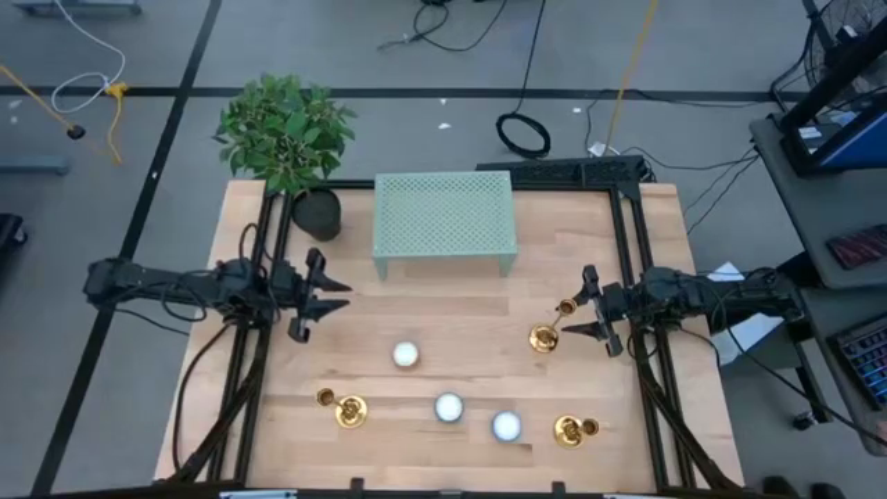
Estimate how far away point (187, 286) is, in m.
0.843
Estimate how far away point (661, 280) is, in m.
0.776
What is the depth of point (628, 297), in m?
0.846
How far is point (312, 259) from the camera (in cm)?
85.3
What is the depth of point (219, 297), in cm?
84.4
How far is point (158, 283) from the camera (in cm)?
83.0
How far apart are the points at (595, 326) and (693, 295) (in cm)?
19.1
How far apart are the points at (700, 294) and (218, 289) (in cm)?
91.9
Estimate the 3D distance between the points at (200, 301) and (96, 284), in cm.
18.3
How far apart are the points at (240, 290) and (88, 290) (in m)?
0.321
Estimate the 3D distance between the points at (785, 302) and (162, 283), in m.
1.204
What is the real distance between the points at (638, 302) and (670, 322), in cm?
11.9
